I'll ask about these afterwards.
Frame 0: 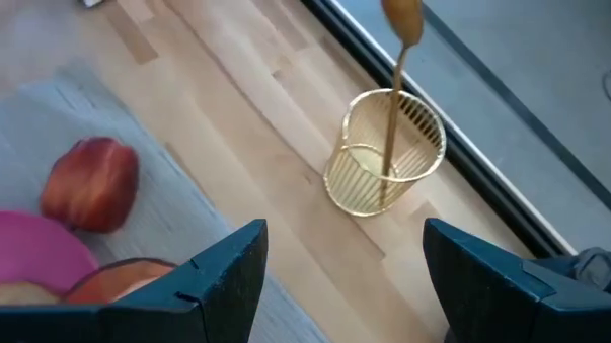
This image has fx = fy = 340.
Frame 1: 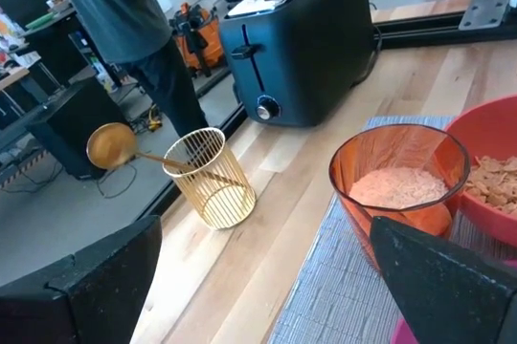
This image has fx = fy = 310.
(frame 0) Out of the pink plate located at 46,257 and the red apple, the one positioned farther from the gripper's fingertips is the pink plate.
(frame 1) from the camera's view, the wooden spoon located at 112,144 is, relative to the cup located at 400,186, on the left.
